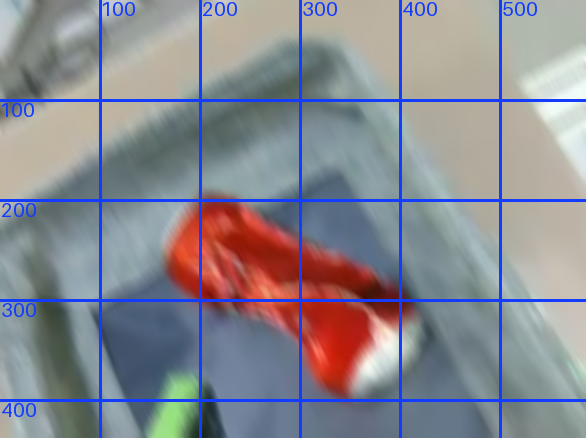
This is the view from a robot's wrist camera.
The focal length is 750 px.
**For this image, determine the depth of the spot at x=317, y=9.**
461 millimetres, roughly.

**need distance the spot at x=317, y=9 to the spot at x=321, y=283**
Looks like 194 millimetres.

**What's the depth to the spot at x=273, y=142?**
It's roughly 414 millimetres from the lens.

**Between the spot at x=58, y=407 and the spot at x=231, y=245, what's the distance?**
Approximately 119 millimetres.

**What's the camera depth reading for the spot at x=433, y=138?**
Roughly 412 millimetres.

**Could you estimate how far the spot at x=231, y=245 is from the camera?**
About 368 millimetres from the camera.

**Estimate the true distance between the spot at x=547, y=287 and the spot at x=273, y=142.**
Around 167 millimetres.

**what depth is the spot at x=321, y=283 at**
Estimated at 353 millimetres.

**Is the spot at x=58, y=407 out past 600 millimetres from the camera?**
No

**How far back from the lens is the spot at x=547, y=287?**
Around 368 millimetres.

